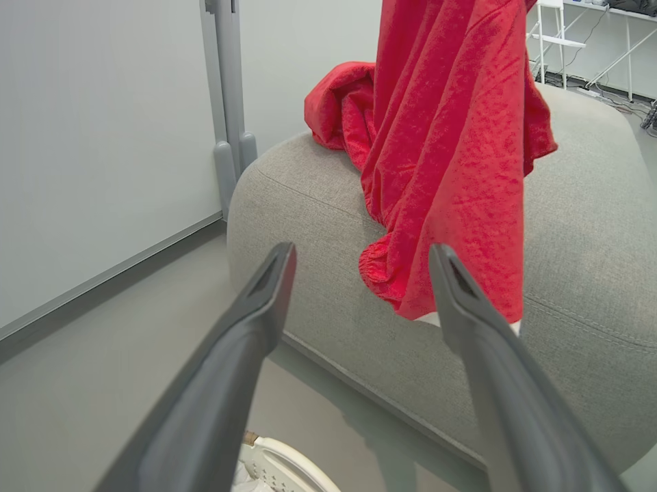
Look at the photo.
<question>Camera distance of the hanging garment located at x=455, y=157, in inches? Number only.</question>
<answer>7.8</answer>
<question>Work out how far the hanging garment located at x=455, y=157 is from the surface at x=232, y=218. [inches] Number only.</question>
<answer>13.6</answer>
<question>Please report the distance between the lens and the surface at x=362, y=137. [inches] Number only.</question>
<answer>15.2</answer>
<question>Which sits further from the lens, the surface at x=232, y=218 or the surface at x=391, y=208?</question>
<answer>surface at x=232, y=218</answer>
